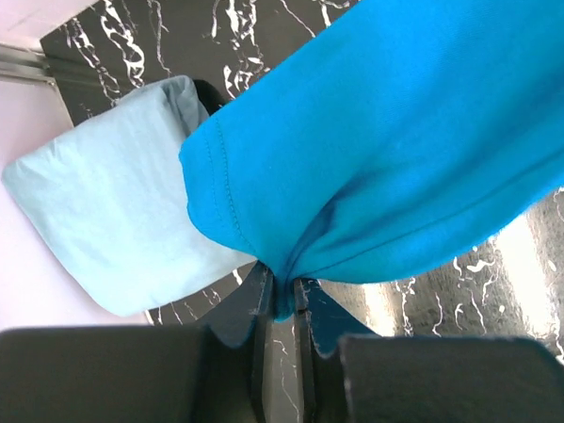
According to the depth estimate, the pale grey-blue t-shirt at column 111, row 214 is 39.1cm from the camera.
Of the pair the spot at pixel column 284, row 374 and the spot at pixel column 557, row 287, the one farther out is the spot at pixel column 284, row 374.
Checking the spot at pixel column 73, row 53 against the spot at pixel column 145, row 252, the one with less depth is the spot at pixel column 145, row 252.
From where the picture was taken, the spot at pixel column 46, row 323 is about 41.6cm away.
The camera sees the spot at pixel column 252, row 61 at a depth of 37.6cm.
